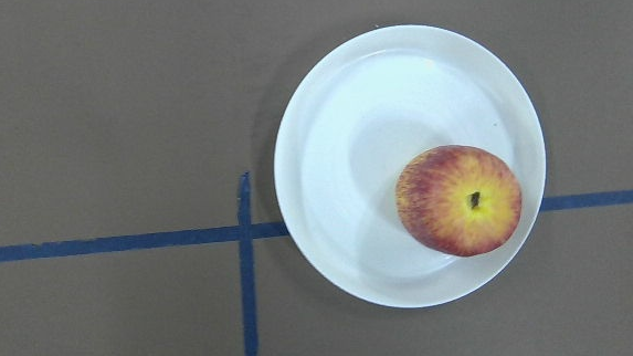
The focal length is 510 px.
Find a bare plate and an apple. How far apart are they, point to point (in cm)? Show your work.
Bare plate: pixel (403, 90), depth ~ 35.3 cm
Apple: pixel (460, 199), depth ~ 29.5 cm
Offset across the image ~ 7.2 cm
Depth offset = 35.3 - 29.5 = 5.8 cm
Straight-line distance = sqrt(offset across the image**2 + depth offset**2) = sqrt(7.2**2 + 5.8**2) = 9.2 cm
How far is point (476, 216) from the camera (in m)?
0.297
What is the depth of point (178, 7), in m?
0.347
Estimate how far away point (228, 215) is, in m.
0.345
